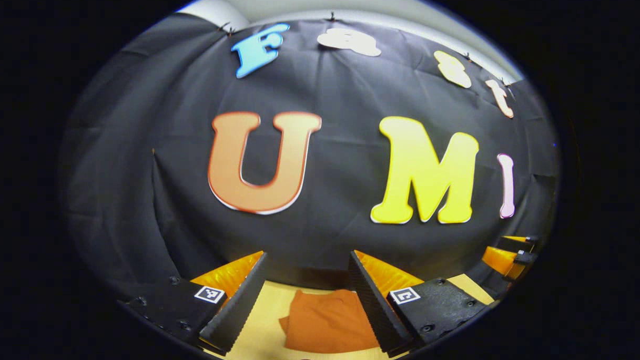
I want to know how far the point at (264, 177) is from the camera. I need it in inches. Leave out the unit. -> 16.0
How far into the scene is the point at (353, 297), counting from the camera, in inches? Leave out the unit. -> 16.7
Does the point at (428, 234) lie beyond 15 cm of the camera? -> yes
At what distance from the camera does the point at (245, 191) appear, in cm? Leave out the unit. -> 40.2
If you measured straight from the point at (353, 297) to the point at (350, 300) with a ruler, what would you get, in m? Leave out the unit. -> 0.018
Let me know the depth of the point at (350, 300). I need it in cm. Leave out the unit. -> 41.0
